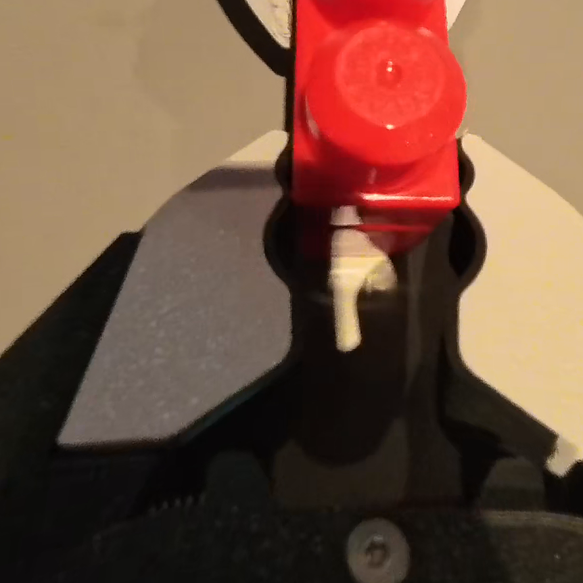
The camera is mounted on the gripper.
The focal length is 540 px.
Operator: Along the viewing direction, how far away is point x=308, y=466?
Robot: approx. 15.1 centimetres
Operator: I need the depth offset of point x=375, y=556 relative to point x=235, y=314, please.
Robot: approx. -2.3 centimetres
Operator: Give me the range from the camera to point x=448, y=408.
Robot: approx. 8.0 centimetres
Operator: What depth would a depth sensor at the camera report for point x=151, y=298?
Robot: approx. 8.5 centimetres
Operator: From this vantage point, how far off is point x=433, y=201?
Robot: approx. 9.5 centimetres
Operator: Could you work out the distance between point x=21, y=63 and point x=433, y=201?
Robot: approx. 13.6 centimetres
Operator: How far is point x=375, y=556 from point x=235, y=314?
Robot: approx. 3.6 centimetres
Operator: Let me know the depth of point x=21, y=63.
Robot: approx. 16.4 centimetres
